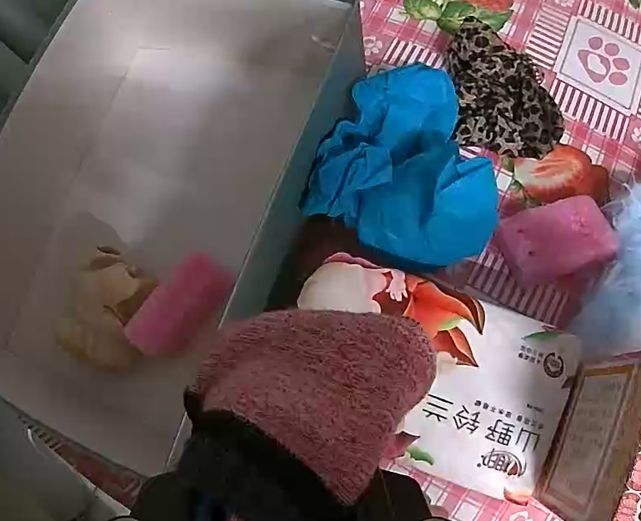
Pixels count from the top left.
Is the dark cuff at [255, 465] in excess of 0.2 metres from the lens?
[a] No [b] Yes
[a]
Tell me if the crumpled bright blue cloth at [403, 166] is nearer to the camera than 0.5 metres.
[a] Yes [b] No
[a]
Along the viewing direction, how far away is the pink rectangular sponge-like block at [176, 304]?
[a] 1.170 metres [b] 0.290 metres [c] 0.583 metres [d] 0.145 metres
[b]
How far are the spot at [55, 387] and the dark cuff at [255, 465] from each other?
[a] 0.485 metres [b] 0.281 metres
[b]
distance the pink rectangular sponge-like block at [176, 304] and the spot at [38, 373]
[a] 0.279 metres [b] 0.061 metres [c] 0.130 metres [d] 0.597 metres
[c]
So how far away from us is the spot at [87, 84] in this picture?
[a] 0.349 metres [b] 0.659 metres
[a]
I want to know how far the spot at [562, 17] is from the camera.
[a] 0.351 metres [b] 0.174 metres
[a]
